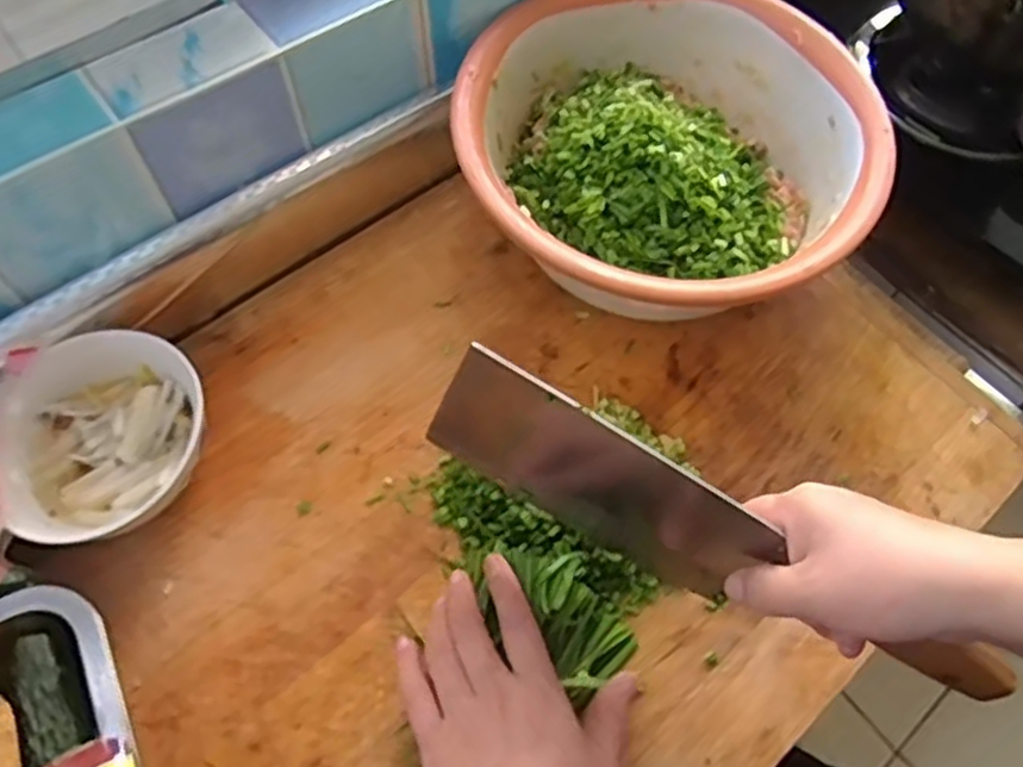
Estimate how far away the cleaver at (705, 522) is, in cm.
40.2
